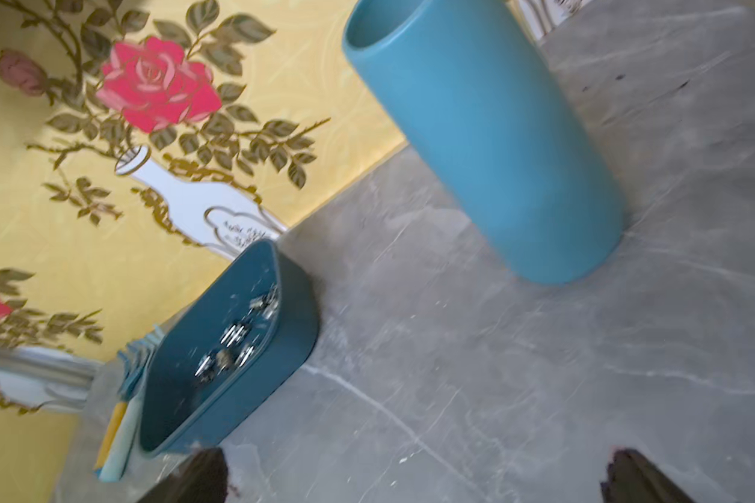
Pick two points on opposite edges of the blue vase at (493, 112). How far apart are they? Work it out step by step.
Physical span ≈ 8.2 cm
Opposite edges: (424, 160), (550, 73)
Span in pixels = √((550 − 424)² + (160 − 73)²) = 153 px
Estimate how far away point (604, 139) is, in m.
0.350
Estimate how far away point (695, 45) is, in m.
0.341
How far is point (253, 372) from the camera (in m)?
0.425
